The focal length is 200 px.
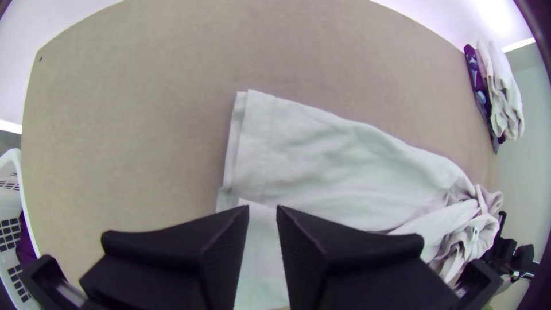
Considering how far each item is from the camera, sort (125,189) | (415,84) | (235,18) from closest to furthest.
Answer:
(125,189) → (235,18) → (415,84)

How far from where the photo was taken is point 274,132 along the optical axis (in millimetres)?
138

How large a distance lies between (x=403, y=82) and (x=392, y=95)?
38mm

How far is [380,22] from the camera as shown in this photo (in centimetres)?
18.8

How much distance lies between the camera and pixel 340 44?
169 millimetres

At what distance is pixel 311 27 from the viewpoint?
16.4 cm

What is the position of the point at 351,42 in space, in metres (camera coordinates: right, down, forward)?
(0.098, -0.127, 0.173)

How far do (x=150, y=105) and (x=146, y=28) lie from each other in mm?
85

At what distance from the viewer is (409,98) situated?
18.7cm

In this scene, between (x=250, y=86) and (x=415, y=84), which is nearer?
(x=250, y=86)

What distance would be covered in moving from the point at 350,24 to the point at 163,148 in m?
0.24

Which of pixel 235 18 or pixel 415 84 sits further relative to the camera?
pixel 415 84

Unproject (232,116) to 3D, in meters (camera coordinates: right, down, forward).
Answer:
(-0.022, -0.032, 0.143)

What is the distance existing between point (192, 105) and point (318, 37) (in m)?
0.14

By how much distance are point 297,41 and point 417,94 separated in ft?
0.58

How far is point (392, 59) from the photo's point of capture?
185 millimetres

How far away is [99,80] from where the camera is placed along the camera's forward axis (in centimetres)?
12.4

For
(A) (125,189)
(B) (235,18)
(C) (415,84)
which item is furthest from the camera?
(C) (415,84)

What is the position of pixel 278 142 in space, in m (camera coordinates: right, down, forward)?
(0.011, -0.012, 0.138)

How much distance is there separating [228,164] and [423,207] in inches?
8.70

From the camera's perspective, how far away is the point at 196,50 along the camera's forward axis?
142 millimetres

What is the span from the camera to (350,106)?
167 mm
